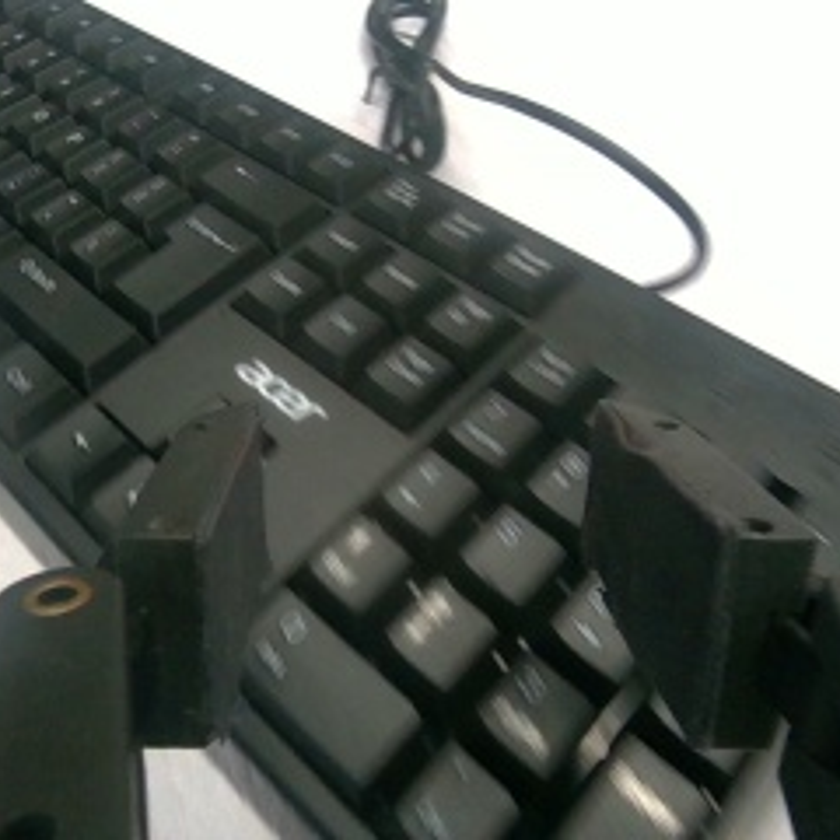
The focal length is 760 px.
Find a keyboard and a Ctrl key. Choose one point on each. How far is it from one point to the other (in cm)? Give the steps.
Keyboard: pixel (120, 253), depth ≈ 18.6 cm
Ctrl key: pixel (337, 708), depth ≈ 12.1 cm
Offset in the image plane ≈ 10.2 cm
Depth offset = 18.6 − 12.1 = 6.5 cm
Distance = √(offset in the image plane² + depth offset²) = √(10.2² + 6.5²) = 12.1 cm
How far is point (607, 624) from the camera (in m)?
0.125
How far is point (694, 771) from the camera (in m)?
0.112
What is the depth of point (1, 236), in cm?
19.2
